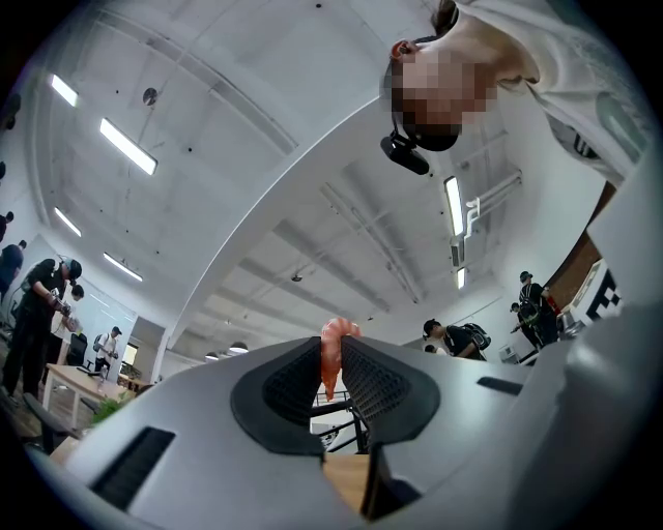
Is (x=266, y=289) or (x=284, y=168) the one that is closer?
(x=284, y=168)

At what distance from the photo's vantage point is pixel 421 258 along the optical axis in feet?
12.235

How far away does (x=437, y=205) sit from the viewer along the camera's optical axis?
2.587 meters

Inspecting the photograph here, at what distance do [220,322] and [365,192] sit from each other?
6.349 m

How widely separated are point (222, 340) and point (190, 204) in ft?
20.972

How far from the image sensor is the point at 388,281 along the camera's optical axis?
4.605m

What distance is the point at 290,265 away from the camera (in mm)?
3710

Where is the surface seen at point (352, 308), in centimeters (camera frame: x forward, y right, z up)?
(567.9, 81.5, -172.2)

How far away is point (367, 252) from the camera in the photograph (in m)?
3.594

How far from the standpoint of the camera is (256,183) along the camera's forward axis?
2214mm

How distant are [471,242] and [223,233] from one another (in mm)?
5193

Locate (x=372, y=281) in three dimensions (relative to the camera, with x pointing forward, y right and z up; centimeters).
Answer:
(449.0, 121.8, -53.2)

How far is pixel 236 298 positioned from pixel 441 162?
233.77 inches

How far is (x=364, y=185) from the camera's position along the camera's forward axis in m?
2.303

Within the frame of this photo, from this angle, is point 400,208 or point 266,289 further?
point 266,289

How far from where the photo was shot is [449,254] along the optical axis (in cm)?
370.6
